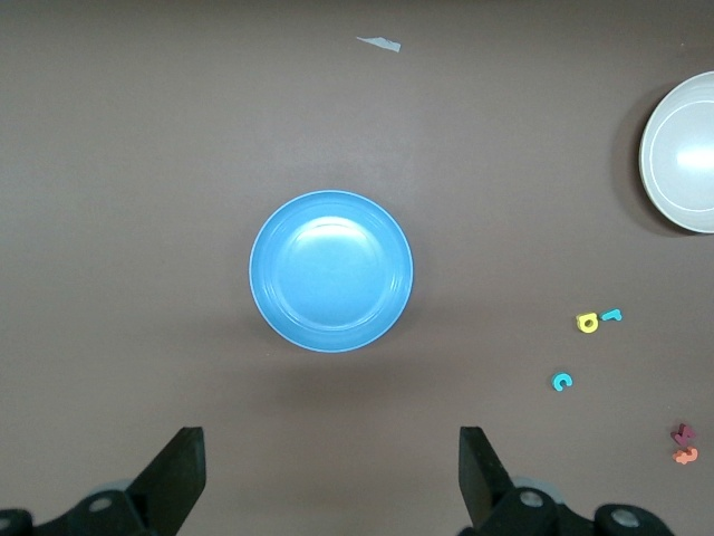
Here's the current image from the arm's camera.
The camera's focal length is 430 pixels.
Which is farther out, the spot at x=347, y=201 or the spot at x=501, y=504?
=> The spot at x=347, y=201
